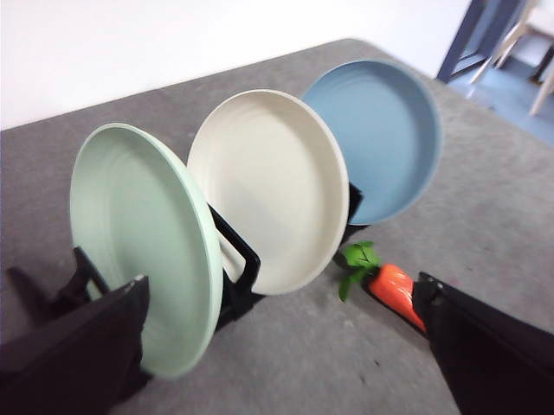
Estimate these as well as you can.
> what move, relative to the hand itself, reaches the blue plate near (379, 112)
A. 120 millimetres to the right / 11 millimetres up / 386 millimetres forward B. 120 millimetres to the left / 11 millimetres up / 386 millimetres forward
A.
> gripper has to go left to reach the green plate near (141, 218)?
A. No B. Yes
B.
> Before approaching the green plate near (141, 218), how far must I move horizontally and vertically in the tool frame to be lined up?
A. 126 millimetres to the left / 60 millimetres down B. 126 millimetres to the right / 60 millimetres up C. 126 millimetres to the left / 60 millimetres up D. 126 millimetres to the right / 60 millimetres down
A.
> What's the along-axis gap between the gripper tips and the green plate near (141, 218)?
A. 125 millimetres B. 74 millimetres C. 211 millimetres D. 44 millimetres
C.
